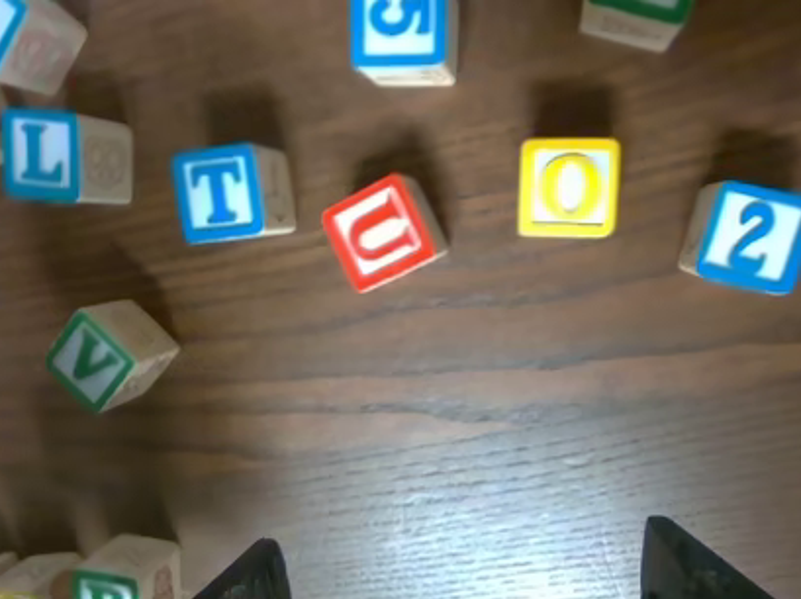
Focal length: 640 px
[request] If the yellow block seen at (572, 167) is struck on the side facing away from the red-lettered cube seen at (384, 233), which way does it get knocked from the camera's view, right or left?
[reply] Left.
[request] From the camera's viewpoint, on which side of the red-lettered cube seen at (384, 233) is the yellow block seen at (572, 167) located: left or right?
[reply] Right.
